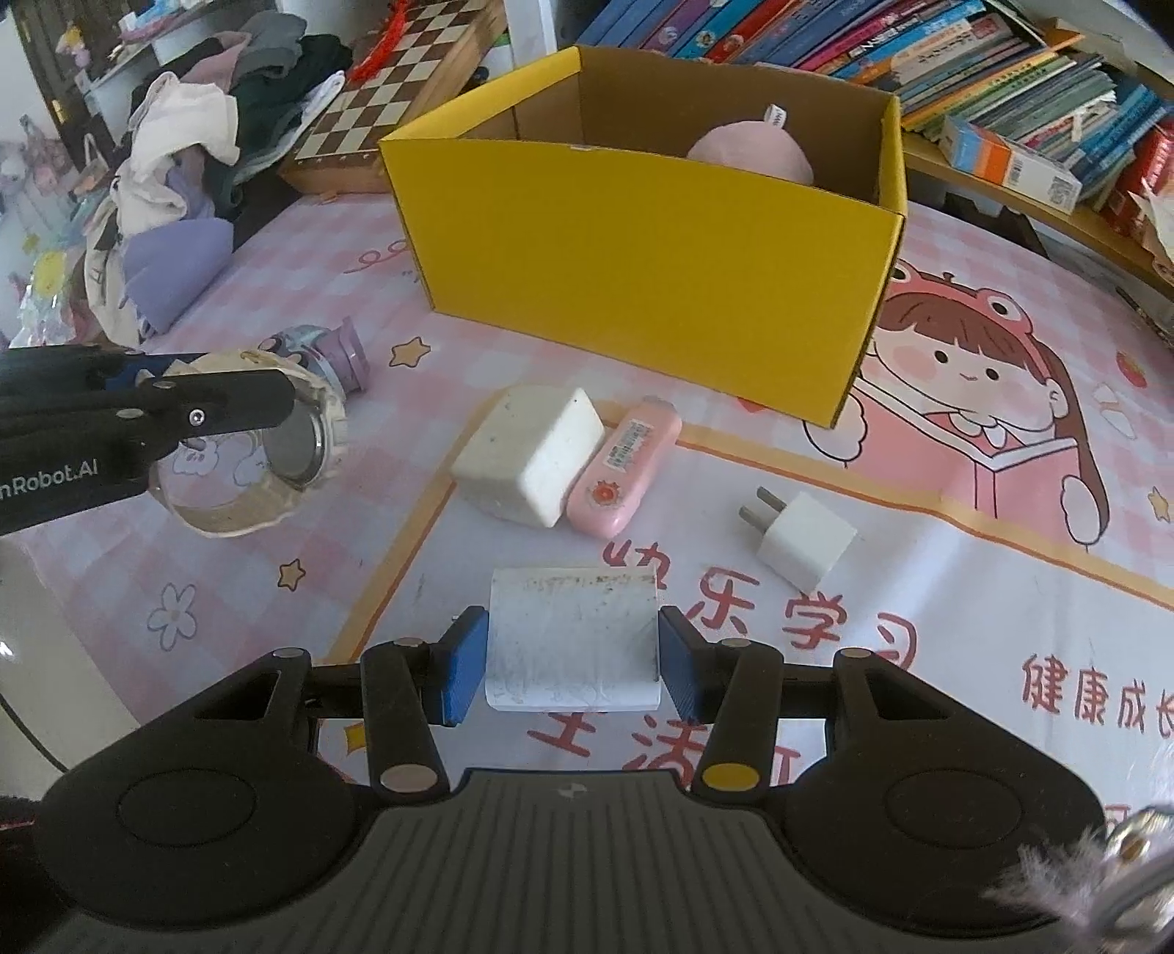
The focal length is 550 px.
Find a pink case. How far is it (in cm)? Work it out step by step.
Location: (605, 498)
Edge pixels: (598, 451), (651, 482)
Size in the image = √((651 − 598)² + (482 − 451)²) = 61 px
True size ≈ 2.5 cm
Depth = focal length × true size ÷ size in the image = 550 × 2.5 ÷ 61 = 22.5 cm
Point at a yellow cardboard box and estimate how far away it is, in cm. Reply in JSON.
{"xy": [556, 213], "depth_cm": 21.6}
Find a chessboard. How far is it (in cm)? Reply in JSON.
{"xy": [450, 37], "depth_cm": 40.4}
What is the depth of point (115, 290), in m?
0.39
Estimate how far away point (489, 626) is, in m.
0.14
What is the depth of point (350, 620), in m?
0.22
